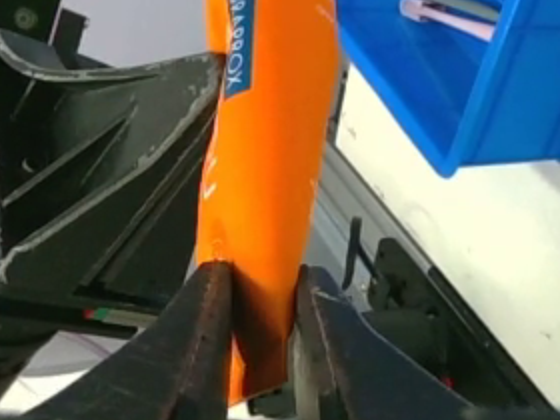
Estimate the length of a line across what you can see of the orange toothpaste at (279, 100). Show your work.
Actual size ≈ 2.2 cm
Edges: (220, 98), (330, 102)
Apparent size = √((330 - 220)² + (102 - 98)²) = 110 px
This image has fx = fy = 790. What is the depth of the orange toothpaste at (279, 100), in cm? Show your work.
Depth = focal length × actual size / apparent size = 790 × 2.2 / 110 = 15.8 cm
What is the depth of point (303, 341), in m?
0.113
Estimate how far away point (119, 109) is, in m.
0.212
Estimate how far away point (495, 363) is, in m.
0.527
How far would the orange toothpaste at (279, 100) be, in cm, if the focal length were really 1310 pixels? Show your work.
Depth = focal length × actual size / apparent size = 1310 × 2.2 / 110 = 26.2 cm
